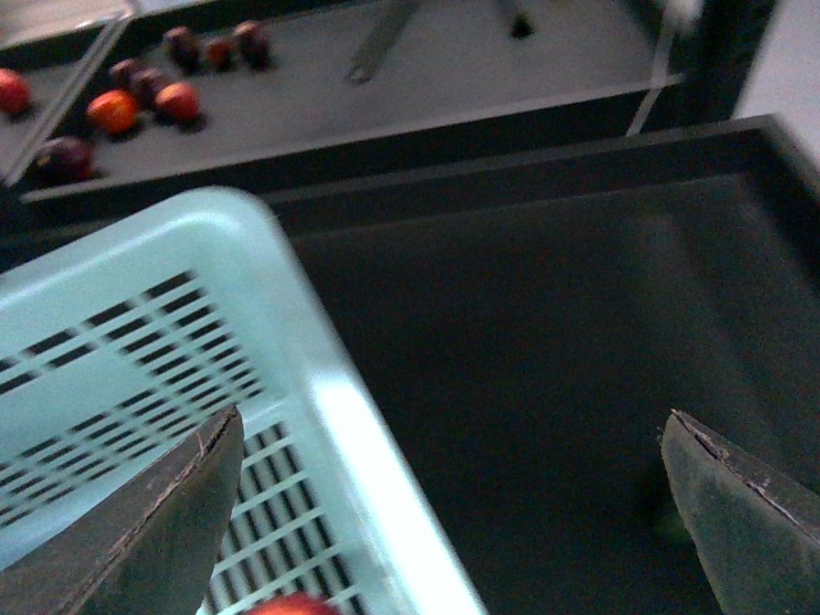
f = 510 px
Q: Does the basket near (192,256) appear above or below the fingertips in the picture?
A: above
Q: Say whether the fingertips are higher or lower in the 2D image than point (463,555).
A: higher
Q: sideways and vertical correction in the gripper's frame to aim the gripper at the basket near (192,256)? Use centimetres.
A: 11.3 centimeters left, 2.9 centimeters down
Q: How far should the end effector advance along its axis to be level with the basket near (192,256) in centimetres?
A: 14.9 centimeters
